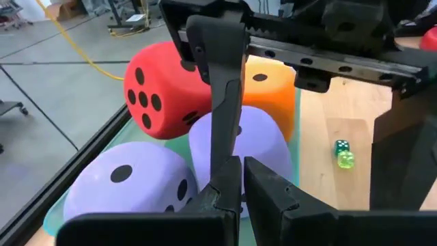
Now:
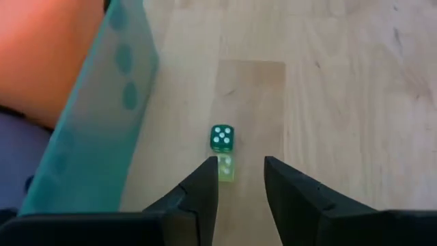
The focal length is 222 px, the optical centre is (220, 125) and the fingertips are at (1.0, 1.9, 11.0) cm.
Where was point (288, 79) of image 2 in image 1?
[369, 126]
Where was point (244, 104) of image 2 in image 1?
[346, 136]
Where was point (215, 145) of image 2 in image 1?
[339, 148]
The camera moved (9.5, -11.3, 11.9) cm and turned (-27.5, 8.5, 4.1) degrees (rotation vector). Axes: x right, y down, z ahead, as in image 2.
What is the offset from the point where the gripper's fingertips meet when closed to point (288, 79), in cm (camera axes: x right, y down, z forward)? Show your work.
In image 1: (369, 126)
Lens distortion: small
Without the rotation = (369, 126) rotated by (27.5, -8.5, -4.1) degrees = (336, 5)
Parallax in y = 5 - 79 = -74 px
Pixels from centre = 5 - 125 = -120 px
Depth = (focal length * move down - pixels from centre * move ahead) / parallax = (222 * (-11.3) - (-120) * 11.9) / (-74) = (-2508.6 - (-1428)) / (-74) = -1080.6 / (-74) = 14.6 cm
Right of the camera = (x - centre x) * depth / focal length = (288 - 220) * 14.6 / 222 = 4.5 cm
Down from the camera = (y - centre y) * depth / focal length = (79 - 125) * 14.6 / 222 = -3.0 cm
From the fingertips = (right, down, depth) - fingertips = (4.5, -3.0, 14.6) - (1.0, 1.9, 11.0) = (3.5, -4.9, 3.6) cm
Between the fingers? no
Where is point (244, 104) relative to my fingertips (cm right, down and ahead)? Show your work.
In image 1: (346, 136)
Lens distortion: small
Without the rotation = (346, 136) rotated by (27.5, -8.5, -4.1) degrees = (312, 18)
Parallax in y = 18 - 104 = -86 px
Pixels from centre = 18 - 125 = -107 px
Depth = (focal length * move down - pixels from centre * move ahead) / parallax = (222 * (-11.3) - (-107) * 11.9) / (-86) = (-2508.6 - (-1273.3)) / (-86) = -1235.3 / (-86) = 14.4 cm
Right of the camera = (x - centre x) * depth / focal length = (244 - 220) * 14.4 / 222 = 1.6 cm
Down from the camera = (y - centre y) * depth / focal length = (104 - 125) * 14.4 / 222 = -1.4 cm
From the fingertips = (right, down, depth) - fingertips = (1.6, -1.4, 14.4) - (1.0, 1.9, 11.0) = (0.6, -3.3, 3.4) cm
Between the fingers? no
